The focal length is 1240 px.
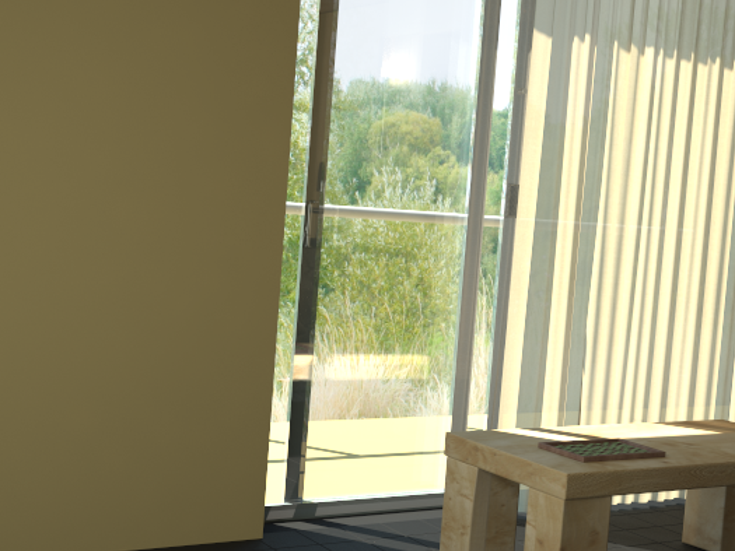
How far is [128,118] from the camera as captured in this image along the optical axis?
3.37 metres

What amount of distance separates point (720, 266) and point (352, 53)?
5.41 ft

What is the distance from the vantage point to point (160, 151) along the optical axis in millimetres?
3431

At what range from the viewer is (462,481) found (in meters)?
3.42

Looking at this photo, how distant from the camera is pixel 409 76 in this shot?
13.3ft

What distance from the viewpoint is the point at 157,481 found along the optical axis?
3521 millimetres

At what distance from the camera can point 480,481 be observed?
3385 millimetres

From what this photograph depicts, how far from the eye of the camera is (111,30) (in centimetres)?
332

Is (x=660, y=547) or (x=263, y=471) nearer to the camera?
(x=263, y=471)

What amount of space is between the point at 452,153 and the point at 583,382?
916 mm

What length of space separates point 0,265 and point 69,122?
0.42 m

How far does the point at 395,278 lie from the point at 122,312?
1023mm

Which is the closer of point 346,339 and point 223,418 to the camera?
point 223,418

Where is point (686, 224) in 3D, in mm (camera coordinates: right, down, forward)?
(1144, -183, 4461)

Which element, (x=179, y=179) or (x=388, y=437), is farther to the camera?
(x=388, y=437)

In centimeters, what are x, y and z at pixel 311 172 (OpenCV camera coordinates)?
(-18, -32, 388)

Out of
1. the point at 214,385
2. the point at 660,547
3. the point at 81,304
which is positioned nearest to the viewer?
the point at 81,304

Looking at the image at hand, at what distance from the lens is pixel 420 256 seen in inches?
163

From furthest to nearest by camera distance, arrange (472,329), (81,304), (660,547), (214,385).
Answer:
(472,329)
(660,547)
(214,385)
(81,304)

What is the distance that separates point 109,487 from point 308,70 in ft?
4.57

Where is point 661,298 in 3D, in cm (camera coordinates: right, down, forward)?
(105, 8, 443)

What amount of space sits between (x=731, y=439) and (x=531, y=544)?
34.9 inches

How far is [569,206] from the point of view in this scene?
4.17 m
